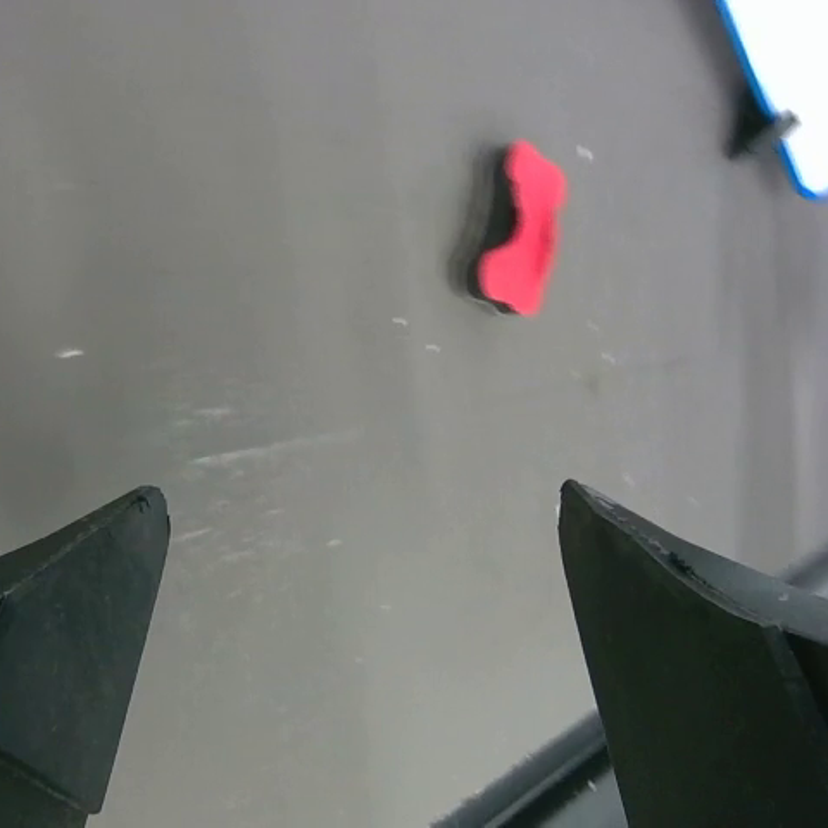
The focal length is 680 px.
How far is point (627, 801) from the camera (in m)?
0.11
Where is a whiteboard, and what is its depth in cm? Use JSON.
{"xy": [820, 59], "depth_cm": 40.8}
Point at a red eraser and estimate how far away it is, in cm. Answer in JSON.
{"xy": [513, 271], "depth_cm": 28.6}
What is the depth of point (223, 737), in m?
0.23
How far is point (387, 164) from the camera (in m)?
0.27
